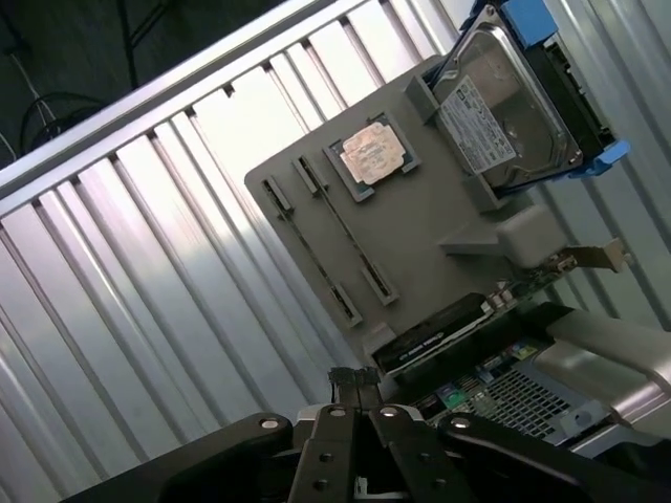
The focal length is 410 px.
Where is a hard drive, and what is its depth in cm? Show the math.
Pixel: (506, 131)
Edge pixels: (455, 46), (534, 181)
Size in the image = √((534 - 455)² + (181 - 46)²) = 156 px
Physical size ≈ 10.3 cm
Distance from the camera = focal length · physical size / size in the image = 410 · 10.3 / 156 = 27.1 cm
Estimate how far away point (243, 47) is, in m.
0.364
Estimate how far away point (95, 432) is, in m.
0.372
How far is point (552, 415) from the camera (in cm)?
24.5
